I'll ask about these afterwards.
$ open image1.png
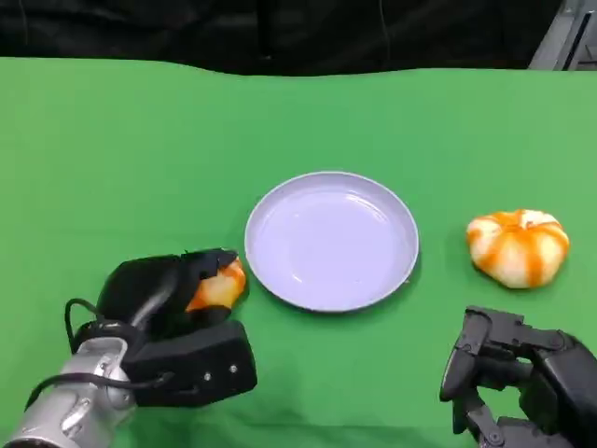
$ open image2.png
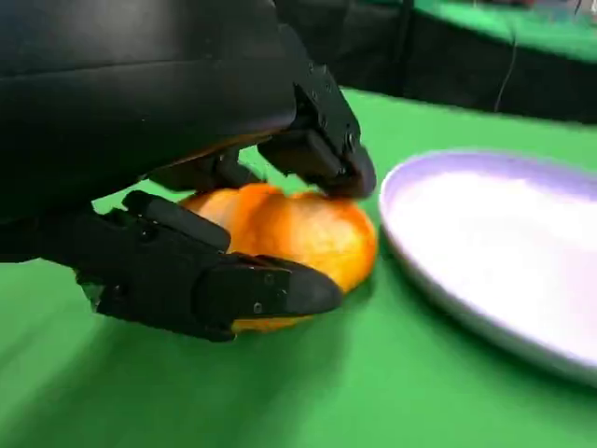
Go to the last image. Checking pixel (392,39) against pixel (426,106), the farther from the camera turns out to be pixel (392,39).
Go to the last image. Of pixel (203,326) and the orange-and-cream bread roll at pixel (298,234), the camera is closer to pixel (203,326).
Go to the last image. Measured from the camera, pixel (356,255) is 15.5 cm away.
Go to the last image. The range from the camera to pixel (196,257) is 9.8 cm.
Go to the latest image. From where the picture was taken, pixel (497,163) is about 27.8 cm away.
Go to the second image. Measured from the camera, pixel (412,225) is 22.6 cm away.
